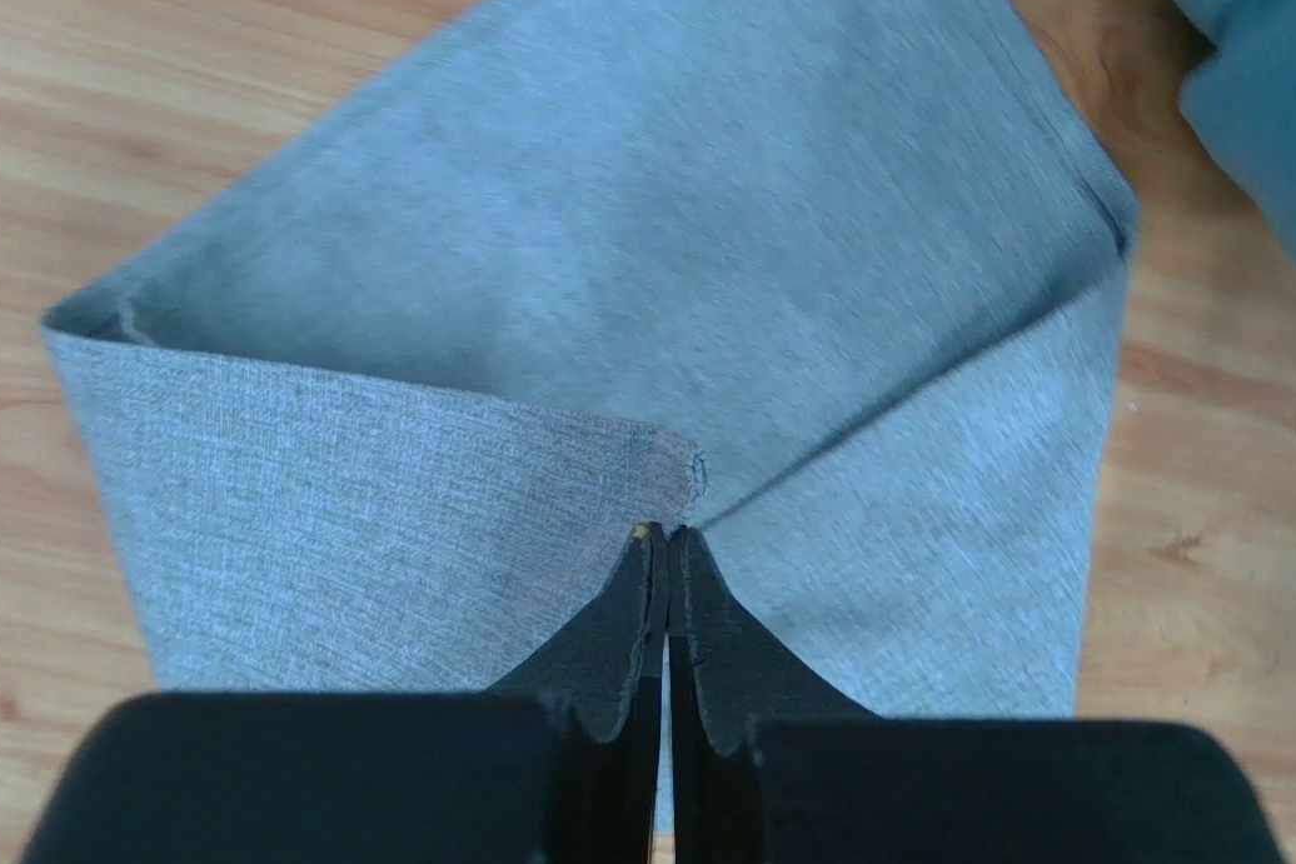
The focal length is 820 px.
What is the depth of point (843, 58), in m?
0.261
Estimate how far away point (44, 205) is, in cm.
22.0
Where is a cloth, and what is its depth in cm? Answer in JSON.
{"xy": [697, 235], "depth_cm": 25.7}
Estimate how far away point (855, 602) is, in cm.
28.0
